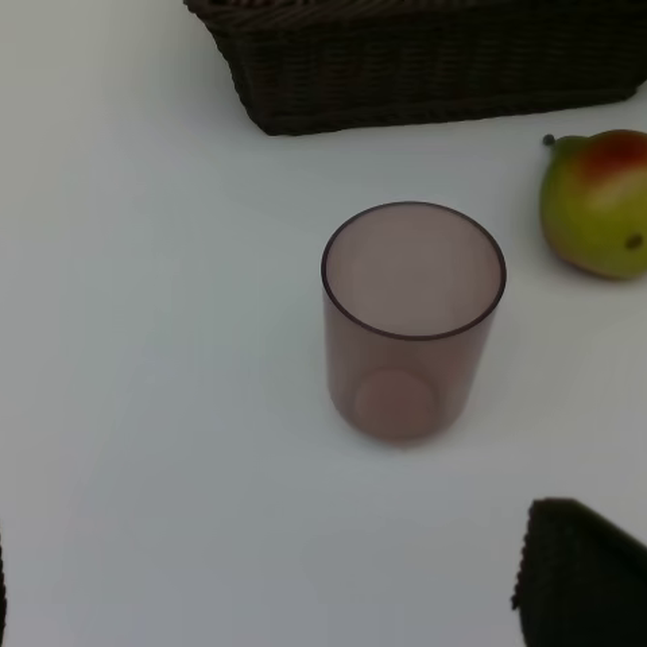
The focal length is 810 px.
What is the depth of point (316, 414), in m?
0.367
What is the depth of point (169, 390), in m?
0.383
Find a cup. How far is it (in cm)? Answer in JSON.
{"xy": [414, 325], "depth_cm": 34.0}
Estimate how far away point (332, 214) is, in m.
0.435
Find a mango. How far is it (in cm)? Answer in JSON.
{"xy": [605, 202], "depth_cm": 35.4}
